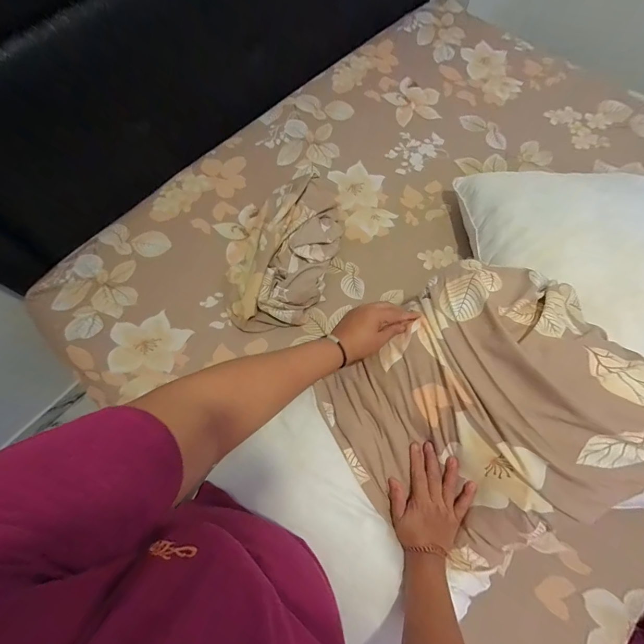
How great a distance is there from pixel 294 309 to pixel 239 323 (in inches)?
4.94

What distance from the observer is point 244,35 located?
37.35 inches

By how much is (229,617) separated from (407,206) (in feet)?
2.707

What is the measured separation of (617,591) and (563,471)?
0.377 meters

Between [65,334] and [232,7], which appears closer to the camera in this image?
[65,334]

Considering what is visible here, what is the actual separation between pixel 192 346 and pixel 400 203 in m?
0.596

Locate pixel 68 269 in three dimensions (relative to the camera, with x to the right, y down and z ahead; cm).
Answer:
(-57.9, -12.1, 76.0)

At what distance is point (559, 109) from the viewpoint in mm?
944

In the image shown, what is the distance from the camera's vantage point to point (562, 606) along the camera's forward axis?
54.1 centimetres

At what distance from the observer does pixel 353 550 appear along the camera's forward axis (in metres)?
0.455

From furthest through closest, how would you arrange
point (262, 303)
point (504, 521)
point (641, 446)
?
point (262, 303), point (504, 521), point (641, 446)

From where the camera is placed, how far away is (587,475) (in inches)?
15.52

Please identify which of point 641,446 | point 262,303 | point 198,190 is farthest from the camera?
point 198,190

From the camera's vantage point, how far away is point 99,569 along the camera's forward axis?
0.552 feet

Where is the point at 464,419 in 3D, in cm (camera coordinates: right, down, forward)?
(18.8, 12.8, 43.9)

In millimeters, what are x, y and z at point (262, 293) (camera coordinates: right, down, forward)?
(-120, -57, 671)

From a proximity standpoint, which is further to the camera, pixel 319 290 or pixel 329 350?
pixel 319 290

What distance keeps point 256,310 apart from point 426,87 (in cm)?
84.3

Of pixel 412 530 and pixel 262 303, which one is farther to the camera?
pixel 262 303

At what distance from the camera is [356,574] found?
0.446 m

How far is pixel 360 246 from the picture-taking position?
790 mm

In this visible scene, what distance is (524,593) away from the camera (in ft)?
1.810
